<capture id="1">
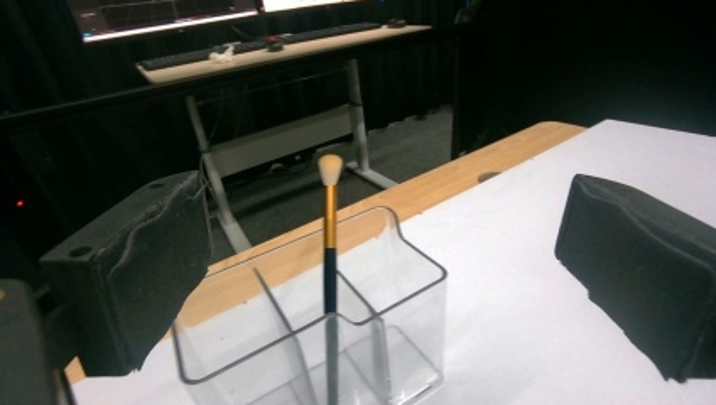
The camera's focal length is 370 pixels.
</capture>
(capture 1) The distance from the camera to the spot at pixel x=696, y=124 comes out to 98 cm.
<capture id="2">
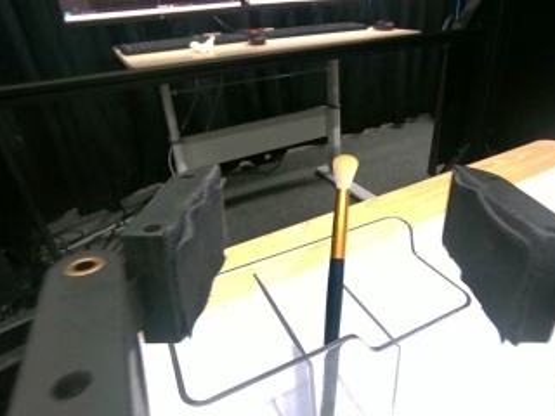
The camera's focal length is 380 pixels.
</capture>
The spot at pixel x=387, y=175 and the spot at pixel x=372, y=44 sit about 93 cm from each other.
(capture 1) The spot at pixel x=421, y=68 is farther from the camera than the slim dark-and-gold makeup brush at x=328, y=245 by 230 cm.
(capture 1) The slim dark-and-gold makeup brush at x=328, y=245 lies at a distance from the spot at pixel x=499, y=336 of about 14 cm.
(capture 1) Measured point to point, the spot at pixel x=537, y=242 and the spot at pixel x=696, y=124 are 102 cm apart.
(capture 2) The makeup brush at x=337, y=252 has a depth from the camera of 18 cm.
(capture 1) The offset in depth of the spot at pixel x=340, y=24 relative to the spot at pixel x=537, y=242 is 158 cm.
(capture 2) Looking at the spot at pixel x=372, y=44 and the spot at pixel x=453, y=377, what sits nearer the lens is the spot at pixel x=453, y=377.
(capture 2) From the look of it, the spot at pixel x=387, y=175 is 193 cm from the camera.
